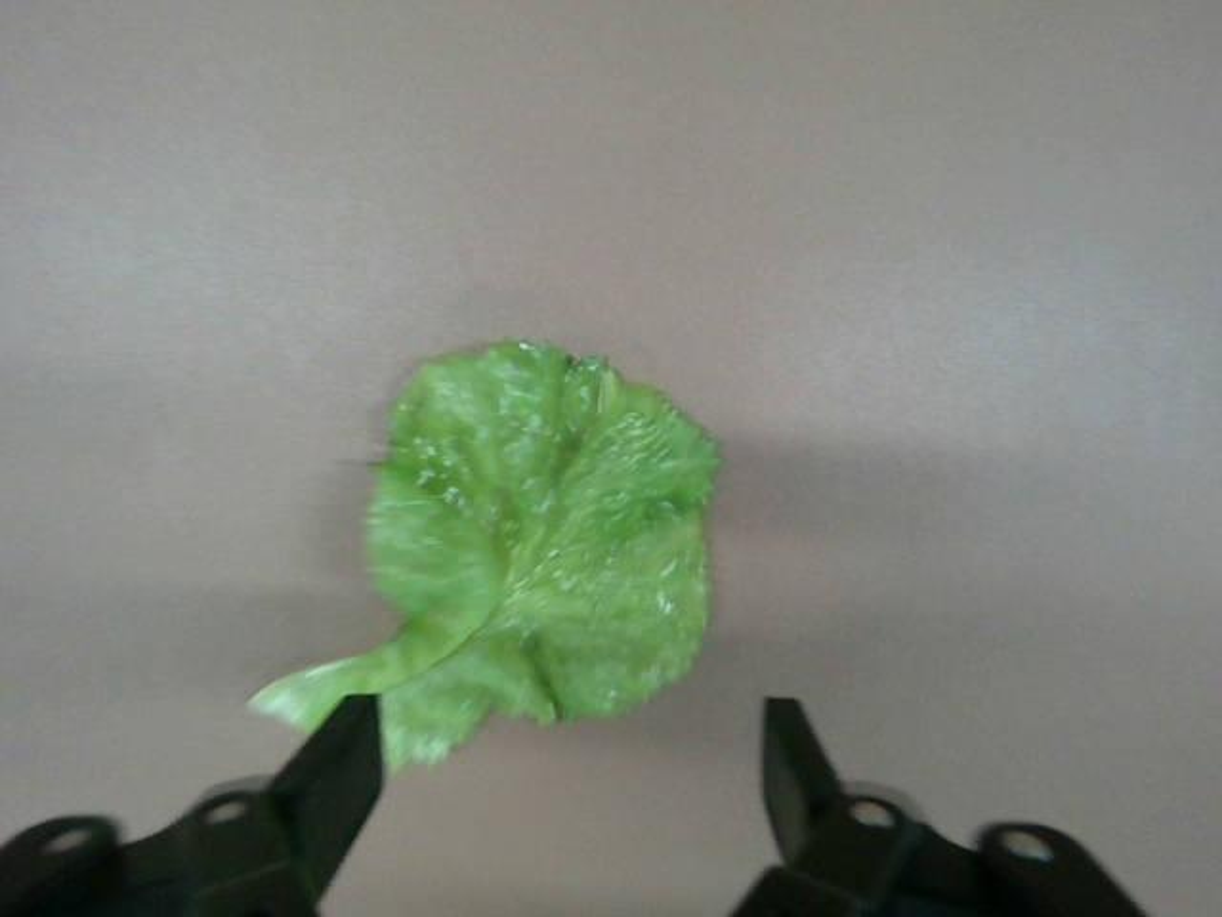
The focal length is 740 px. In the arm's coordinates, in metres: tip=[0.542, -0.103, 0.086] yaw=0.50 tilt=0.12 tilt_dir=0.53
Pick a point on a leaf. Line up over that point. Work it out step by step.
Leaf: pixel (545, 564)
Where the gripper would land: (556, 633)
Error right in the image ~ -0.003 m
Error up in the image ~ 0.024 m
Image right, in the arm's axes = (cos(yaw), sin(yaw)) = (cos(0.50), sin(0.50)) = (0.878, 0.479)
Image up, in the arm's axes = (-sin(yaw), cos(yaw)) = (-0.479, 0.878)
Move = error right * image right + error up * image up = -0.003 * (0.878, 0.479) + 0.024 * (-0.479, 0.878) = (-0.014, 0.020) m
Target = tip + move = (0.542, -0.103) + (-0.014, 0.020) = (0.528, -0.083) m
Distance to move = sqrt((-0.014)**2 + 0.020**2) = 0.024 m
Lined up before the move (within 0.02 m)? 0.024 >= 0.02, so no
